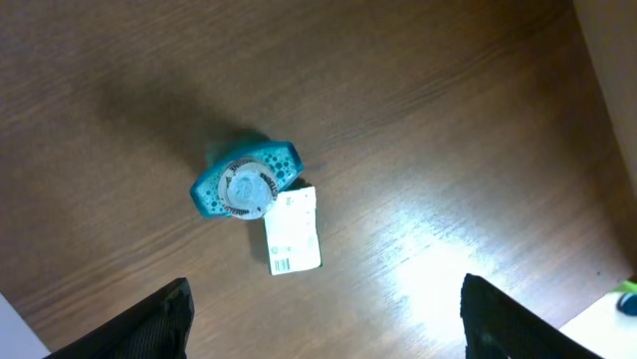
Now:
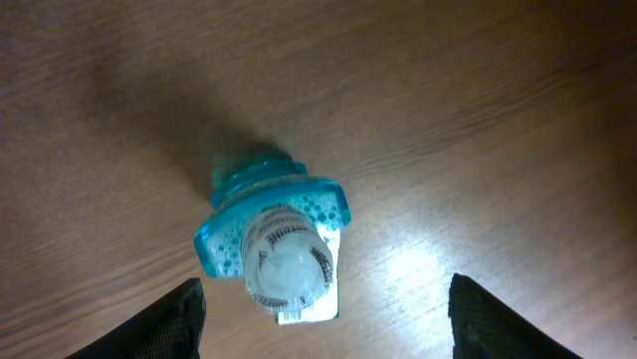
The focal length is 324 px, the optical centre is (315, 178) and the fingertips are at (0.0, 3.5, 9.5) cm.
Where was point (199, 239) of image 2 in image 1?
[193, 190]
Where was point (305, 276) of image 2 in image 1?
[258, 193]
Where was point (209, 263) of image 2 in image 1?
[202, 205]
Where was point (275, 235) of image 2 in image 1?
[235, 166]
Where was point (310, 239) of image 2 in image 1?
[259, 168]
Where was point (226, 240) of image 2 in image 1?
[211, 187]
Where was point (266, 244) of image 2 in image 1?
[230, 172]
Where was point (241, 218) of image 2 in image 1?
[220, 169]
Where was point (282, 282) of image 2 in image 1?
[244, 198]
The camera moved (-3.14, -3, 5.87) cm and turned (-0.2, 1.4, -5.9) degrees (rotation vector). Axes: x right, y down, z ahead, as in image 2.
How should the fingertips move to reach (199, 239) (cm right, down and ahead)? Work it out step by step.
Same point in image 1: (193, 190)
Lens distortion: small
With the camera's turn undone = (193, 190) rotated by (0.2, -1.4, 5.9) degrees = (183, 176)
Parallax in y = 176 − 239 = -63 px
Pixels from centre = 176 − 178 = -2 px
Depth = (focal length × move down − pixels from centre × move ahead) / parallax = (324 × (-3) − (-2) × 5.87) / (-63) = (-972 − (-11.74)) / (-63) = -960.26 / (-63) = 15.2 cm
Right of the camera = (x − centre x) × depth / focal length = (199 − 315) × 15.2 / 324 = -5.4 cm
Down from the camera = (y − centre y) × depth / focal length = (239 − 178) × 15.2 / 324 = 2.9 cm
Offset = (right, down, depth) − fingertips = (-5.4, 2.9, 15.2) − (0.0, 3.5, 9.5) = (-5.4, -0.6, 5.7) cm
Would closing now pinch that exact spot? no
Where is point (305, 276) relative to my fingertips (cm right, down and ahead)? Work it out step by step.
Same point in image 1: (258, 193)
Lens distortion: small
With the camera's turn undone = (258, 193) rotated by (0.2, -1.4, 5.9) degrees = (249, 186)
Parallax in y = 186 − 276 = -90 px
Pixels from centre = 186 − 178 = 8 px
Depth = (focal length × move down − pixels from centre × move ahead) / parallax = (324 × (-3) − 8 × 5.87) / (-90) = (-972 − 46.96) / (-90) = -1018.96 / (-90) = 11.3 cm
Right of the camera = (x − centre x) × depth / focal length = (305 − 315) × 11.3 / 324 = -0.3 cm
Down from the camera = (y − centre y) × depth / focal length = (276 − 178) × 11.3 / 324 = 3.4 cm
Offset = (right, down, depth) − fingertips = (-0.3, 3.4, 11.3) − (0.0, 3.5, 9.5) = (-0.3, -0.1, 1.8) cm
Would closing now pinch that exact spot? no
